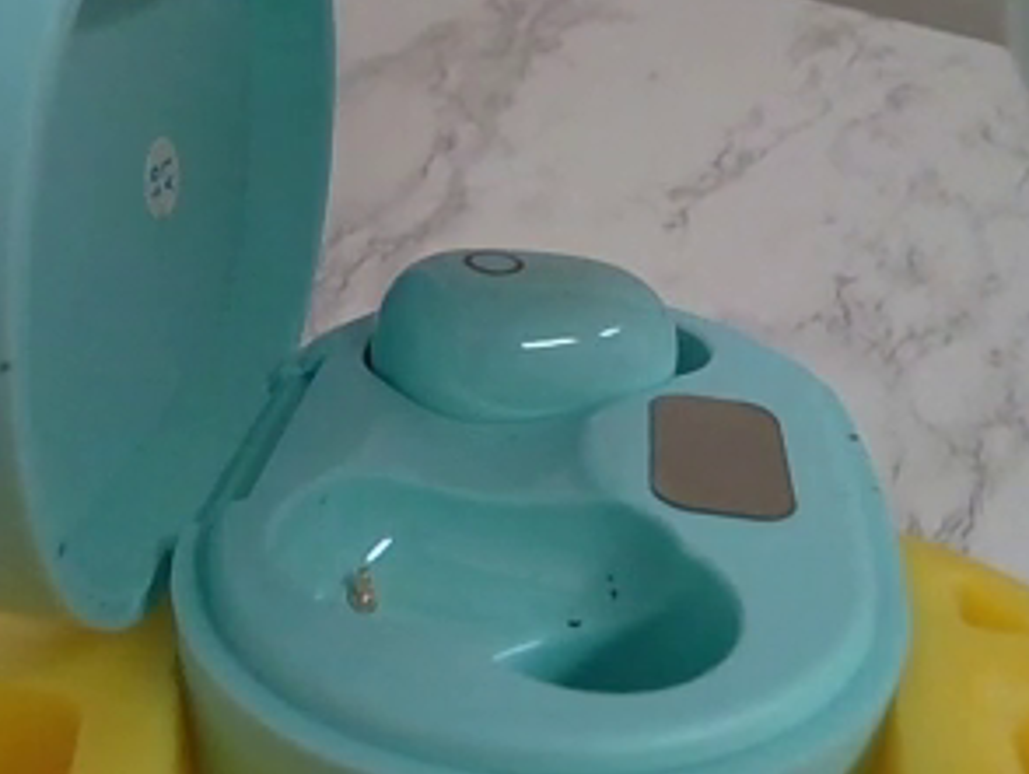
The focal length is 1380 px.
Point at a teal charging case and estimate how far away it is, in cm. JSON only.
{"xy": [523, 558], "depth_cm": 7.5}
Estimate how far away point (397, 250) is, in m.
0.522
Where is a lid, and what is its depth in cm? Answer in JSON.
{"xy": [89, 162], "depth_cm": 7.3}
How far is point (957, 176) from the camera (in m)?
0.564
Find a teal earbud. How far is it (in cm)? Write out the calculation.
Location: (491, 337)
Opposite edges: (376, 334), (673, 334)
Size in pixels = 673 - 376 = 297 px
Actual size ≈ 2.0 cm
Distance = focal length × actual size / size in pixels = 1380 × 2.0 / 297 = 9.3 cm
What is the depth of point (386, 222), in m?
0.534
